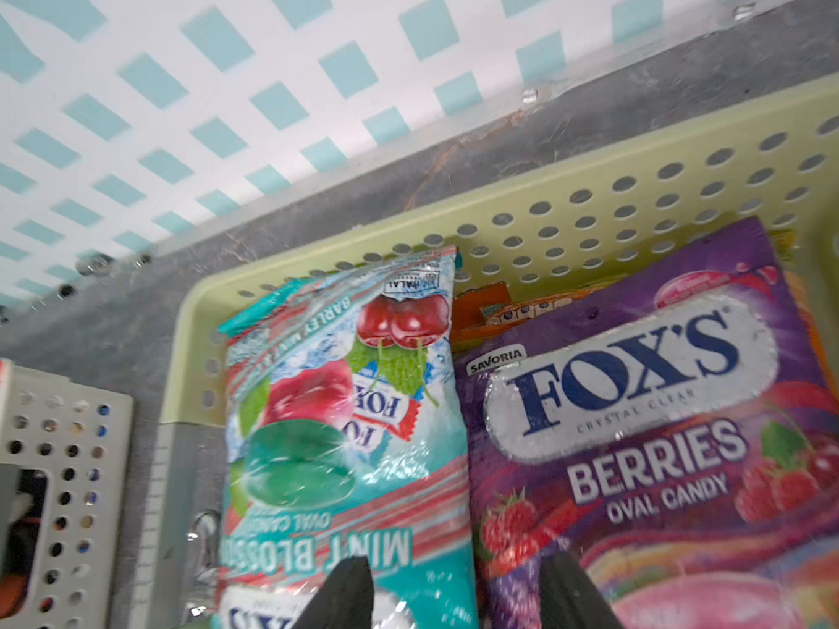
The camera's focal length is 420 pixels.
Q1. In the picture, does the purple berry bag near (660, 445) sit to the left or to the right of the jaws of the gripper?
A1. right

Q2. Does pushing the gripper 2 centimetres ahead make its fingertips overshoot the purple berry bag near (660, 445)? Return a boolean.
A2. false

